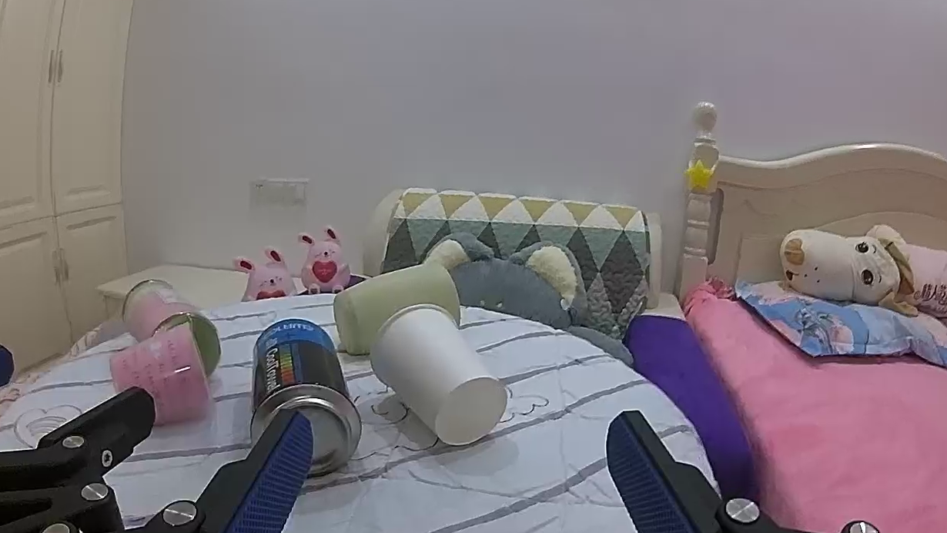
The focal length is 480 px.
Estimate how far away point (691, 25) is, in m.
1.020
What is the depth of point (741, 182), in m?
1.054
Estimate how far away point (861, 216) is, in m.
0.973
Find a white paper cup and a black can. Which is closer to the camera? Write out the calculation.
White paper cup: at (425, 359), depth ≈ 30.2 cm
Black can: at (296, 370), depth ≈ 26.0 cm
Comparison: 26.0 < 30.2
Answer: black can
